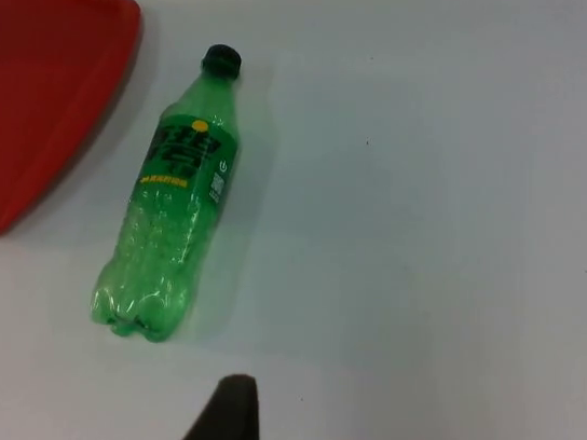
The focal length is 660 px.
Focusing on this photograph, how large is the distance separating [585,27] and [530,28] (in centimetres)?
4.5

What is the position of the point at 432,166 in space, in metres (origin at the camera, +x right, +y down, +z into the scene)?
(0.107, -0.041, 0.509)

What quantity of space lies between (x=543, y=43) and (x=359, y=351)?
31.2cm

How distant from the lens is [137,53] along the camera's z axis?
58.5cm

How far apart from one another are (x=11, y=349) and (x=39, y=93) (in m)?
0.23

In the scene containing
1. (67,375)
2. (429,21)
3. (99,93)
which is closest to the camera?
(67,375)

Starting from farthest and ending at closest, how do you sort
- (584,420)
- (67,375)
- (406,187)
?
(406,187)
(67,375)
(584,420)

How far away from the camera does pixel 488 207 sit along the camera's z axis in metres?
0.49

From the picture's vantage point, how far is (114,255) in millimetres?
437

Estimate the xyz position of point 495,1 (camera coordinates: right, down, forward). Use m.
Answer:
(0.177, -0.191, 0.590)

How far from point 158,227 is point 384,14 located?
29.6 cm

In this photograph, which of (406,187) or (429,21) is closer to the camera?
(406,187)

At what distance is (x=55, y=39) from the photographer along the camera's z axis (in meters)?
0.59

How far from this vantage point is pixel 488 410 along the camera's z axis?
16.45 inches

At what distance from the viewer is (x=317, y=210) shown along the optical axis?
496 millimetres

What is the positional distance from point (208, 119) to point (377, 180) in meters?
0.14

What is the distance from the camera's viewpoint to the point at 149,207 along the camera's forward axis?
0.44m

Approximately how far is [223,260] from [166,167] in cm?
8.0

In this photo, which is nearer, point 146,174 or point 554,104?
point 146,174

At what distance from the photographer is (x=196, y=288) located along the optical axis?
1.543 ft

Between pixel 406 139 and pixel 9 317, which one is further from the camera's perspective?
pixel 406 139

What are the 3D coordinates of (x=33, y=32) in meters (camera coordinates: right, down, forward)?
(-0.232, -0.168, 0.597)

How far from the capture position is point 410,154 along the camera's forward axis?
51.6cm
